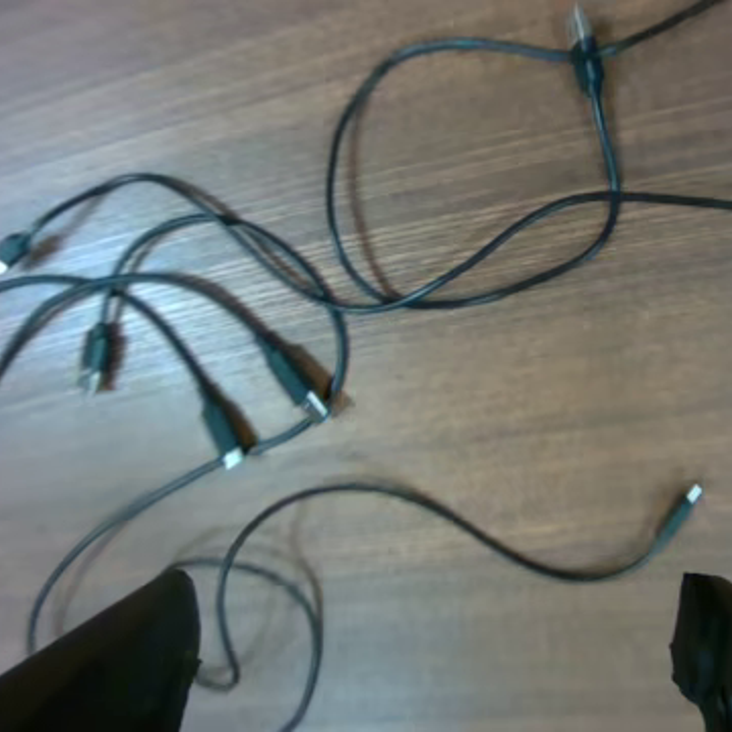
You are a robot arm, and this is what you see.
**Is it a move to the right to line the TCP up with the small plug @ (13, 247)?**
no

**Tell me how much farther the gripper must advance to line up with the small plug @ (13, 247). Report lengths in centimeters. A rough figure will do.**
about 23 cm

